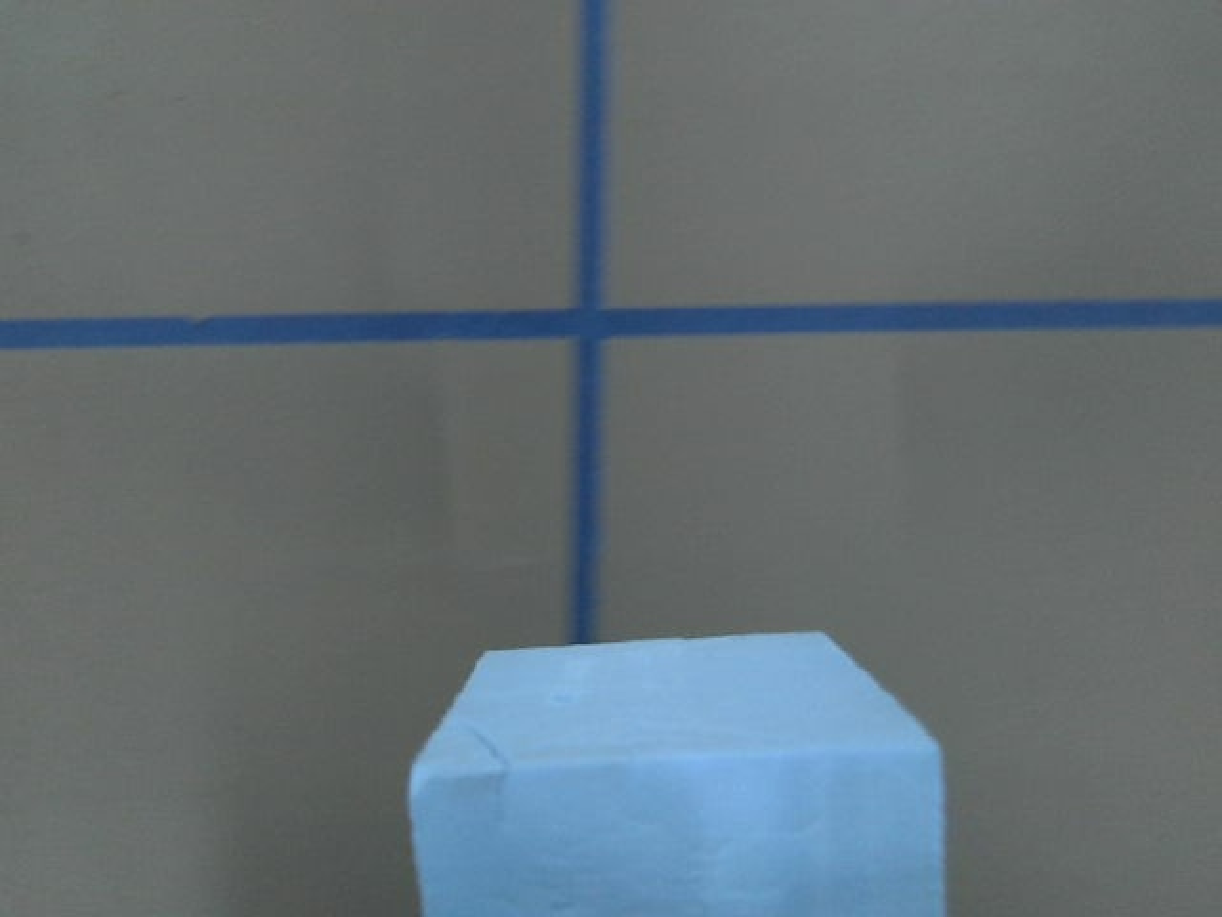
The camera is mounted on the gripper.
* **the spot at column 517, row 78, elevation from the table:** 0 mm
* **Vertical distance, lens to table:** 308 mm
